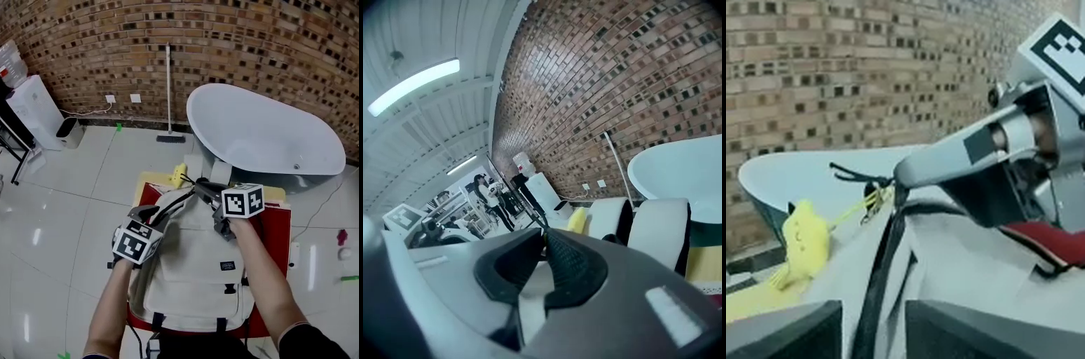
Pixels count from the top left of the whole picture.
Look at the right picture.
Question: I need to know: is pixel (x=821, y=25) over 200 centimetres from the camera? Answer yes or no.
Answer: no

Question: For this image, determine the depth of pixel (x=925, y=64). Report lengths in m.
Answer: Close to 1.378 metres.

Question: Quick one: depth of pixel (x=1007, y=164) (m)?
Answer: The depth is 0.203 metres.

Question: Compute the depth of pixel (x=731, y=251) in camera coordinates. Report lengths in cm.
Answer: About 102.1 centimetres from the camera.

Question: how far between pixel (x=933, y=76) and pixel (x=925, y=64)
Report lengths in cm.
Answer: Best guess: 10.1 centimetres.

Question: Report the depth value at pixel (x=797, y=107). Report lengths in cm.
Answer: Roughly 99.9 centimetres from the viewpoint.

